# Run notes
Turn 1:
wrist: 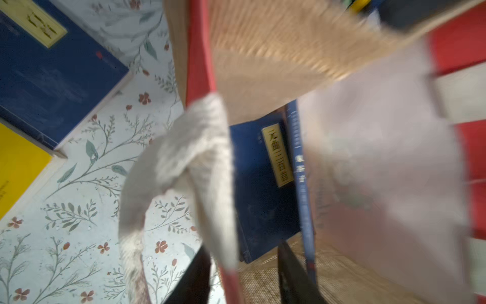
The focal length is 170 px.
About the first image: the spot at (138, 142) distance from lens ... 24.3 centimeters
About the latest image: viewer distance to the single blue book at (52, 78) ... 20.8 centimeters
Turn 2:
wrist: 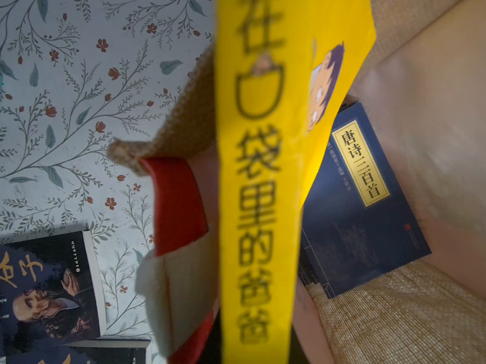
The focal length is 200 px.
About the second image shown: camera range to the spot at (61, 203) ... 31.4 centimeters
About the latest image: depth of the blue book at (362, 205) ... 21.6 centimeters
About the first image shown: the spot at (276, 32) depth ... 6.4 centimeters
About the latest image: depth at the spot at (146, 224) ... 31.1 centimeters
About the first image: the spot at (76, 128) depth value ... 21.9 centimeters
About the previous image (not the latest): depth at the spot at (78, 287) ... 21.1 centimeters
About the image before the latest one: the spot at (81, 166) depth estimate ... 21.9 centimeters
